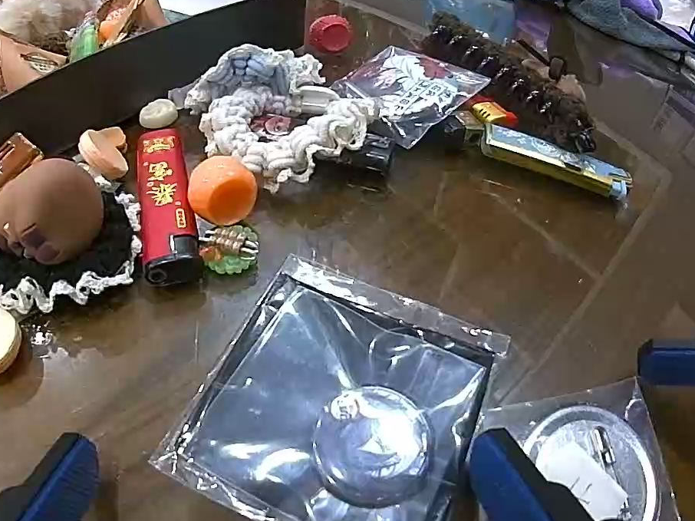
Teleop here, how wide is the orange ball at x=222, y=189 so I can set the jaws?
2.3cm
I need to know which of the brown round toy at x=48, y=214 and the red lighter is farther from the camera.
The red lighter
